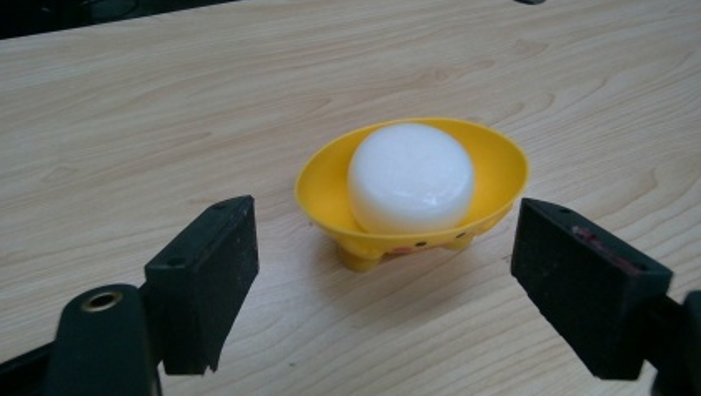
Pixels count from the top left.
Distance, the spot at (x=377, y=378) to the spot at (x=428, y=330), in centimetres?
Somewhere around 3.9 cm.
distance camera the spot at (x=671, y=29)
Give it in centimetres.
About 38.3 cm from the camera.
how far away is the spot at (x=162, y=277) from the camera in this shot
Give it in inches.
Approximately 2.6 in.
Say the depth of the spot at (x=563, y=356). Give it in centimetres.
19.6 cm from the camera.
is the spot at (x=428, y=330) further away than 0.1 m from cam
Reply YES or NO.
YES.
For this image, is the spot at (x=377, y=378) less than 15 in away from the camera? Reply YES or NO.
YES.
